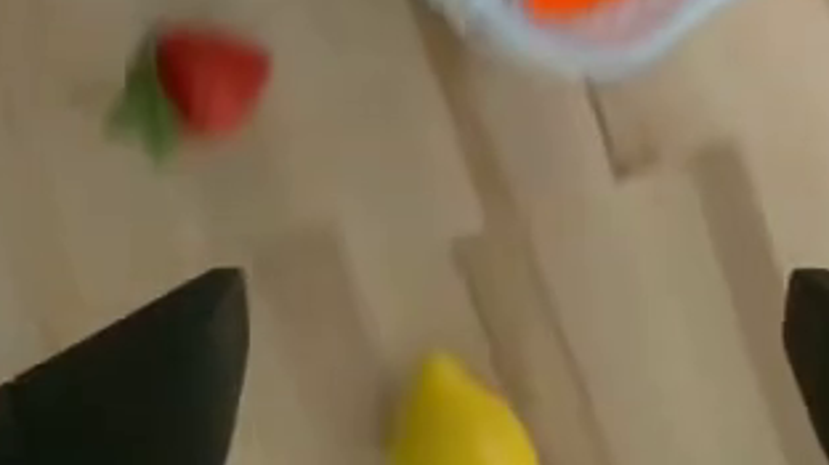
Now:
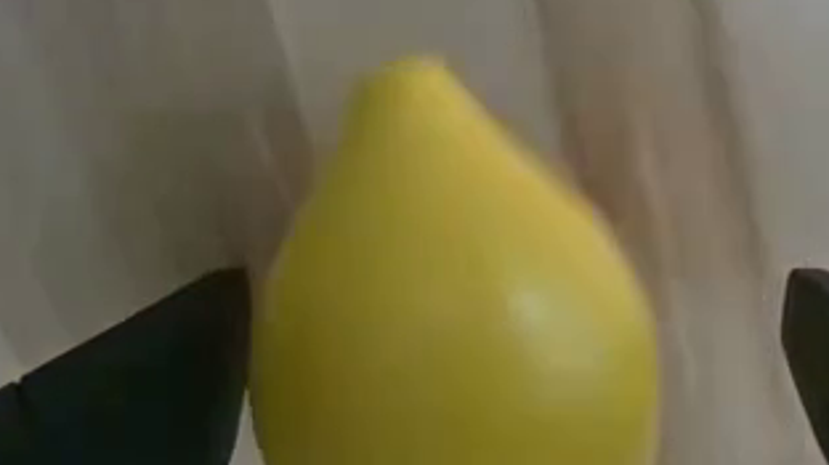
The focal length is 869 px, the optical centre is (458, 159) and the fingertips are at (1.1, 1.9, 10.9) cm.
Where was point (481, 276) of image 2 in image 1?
[468, 439]
